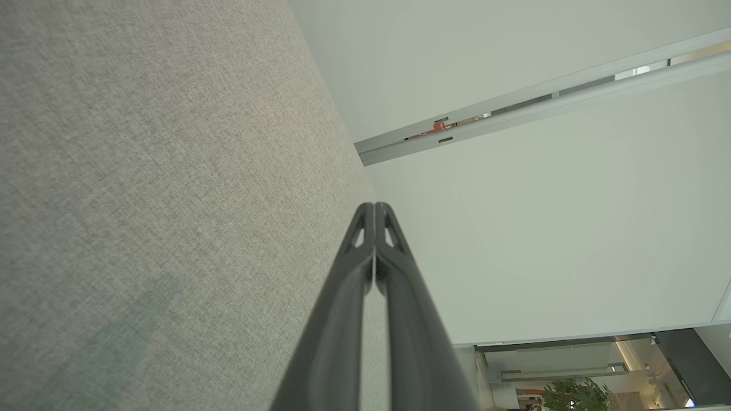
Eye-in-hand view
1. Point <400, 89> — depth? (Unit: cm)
64.0 cm.
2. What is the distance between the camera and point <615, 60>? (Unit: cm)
55.5 cm.
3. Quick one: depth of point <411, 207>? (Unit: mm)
819 mm.
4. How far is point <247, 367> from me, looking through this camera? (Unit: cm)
16.3 cm.
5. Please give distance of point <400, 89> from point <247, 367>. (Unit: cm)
60.9 cm.
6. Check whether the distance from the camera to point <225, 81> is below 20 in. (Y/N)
Y.
